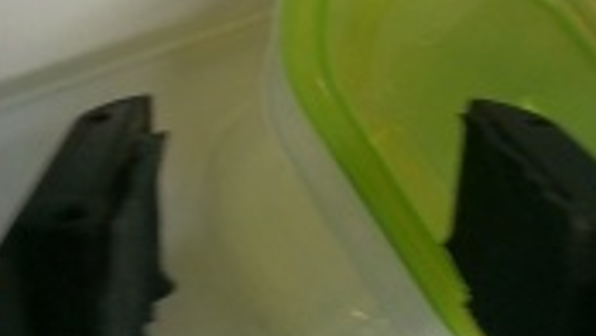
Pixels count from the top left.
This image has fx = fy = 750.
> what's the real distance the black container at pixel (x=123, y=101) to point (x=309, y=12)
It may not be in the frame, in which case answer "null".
null
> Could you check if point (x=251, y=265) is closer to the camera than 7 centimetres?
no
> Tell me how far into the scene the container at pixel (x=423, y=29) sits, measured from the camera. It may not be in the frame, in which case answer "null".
Close to 14.9 centimetres.
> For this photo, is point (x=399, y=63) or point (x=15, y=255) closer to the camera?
Point (x=15, y=255) is nearer the lens.
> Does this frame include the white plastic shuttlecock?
no
